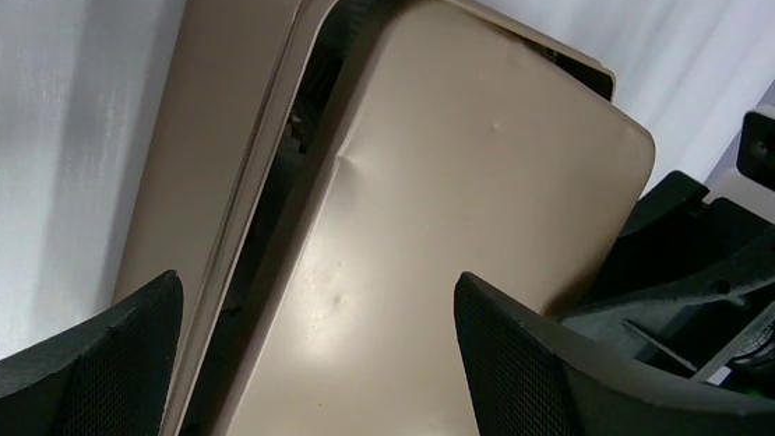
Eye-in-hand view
To line up with the lid near <440, 243>, the gripper should sidestep right.
Moving the tin near <211, 88> over to the lid near <440, 243> requires a horizontal shift in the frame to the right.
Vertical direction in the photo, the lid near <440, 243> to the tin near <211, 88>: up.
